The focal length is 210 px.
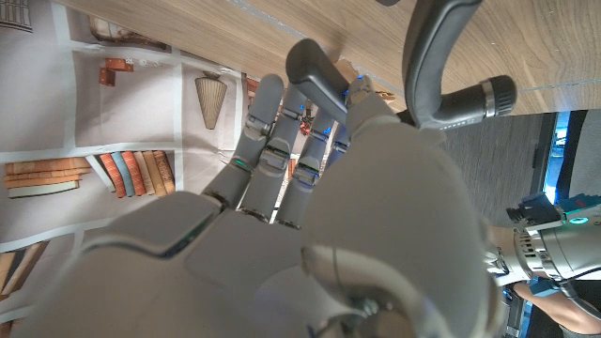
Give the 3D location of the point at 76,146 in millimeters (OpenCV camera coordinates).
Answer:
(-462, -55, 424)

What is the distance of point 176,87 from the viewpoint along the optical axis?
1.652ft

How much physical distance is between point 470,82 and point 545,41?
0.157 m

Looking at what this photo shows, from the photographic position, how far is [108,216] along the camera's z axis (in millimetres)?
465

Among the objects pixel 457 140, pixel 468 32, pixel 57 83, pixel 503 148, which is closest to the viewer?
pixel 468 32

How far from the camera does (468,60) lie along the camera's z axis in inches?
15.59

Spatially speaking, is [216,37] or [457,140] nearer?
[216,37]

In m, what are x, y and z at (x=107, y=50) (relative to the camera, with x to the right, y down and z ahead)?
(-0.415, -0.246, 0.441)

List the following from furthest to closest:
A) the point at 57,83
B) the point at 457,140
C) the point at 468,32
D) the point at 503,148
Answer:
1. the point at 457,140
2. the point at 503,148
3. the point at 57,83
4. the point at 468,32

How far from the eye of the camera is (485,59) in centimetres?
38.6

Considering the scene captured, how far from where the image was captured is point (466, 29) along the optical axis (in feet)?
1.044

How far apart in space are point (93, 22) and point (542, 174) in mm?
2332

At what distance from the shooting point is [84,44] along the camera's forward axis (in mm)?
425

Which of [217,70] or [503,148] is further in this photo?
[503,148]

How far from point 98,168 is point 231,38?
0.390m

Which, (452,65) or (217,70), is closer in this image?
(452,65)

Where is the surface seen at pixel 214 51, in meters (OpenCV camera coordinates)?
(-0.208, -0.269, 0.486)

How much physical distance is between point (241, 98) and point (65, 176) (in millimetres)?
408

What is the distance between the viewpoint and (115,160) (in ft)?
1.557

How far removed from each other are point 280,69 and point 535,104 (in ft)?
2.214

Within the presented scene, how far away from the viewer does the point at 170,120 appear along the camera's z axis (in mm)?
520

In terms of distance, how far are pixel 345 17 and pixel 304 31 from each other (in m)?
0.080

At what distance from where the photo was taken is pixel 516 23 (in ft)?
0.969
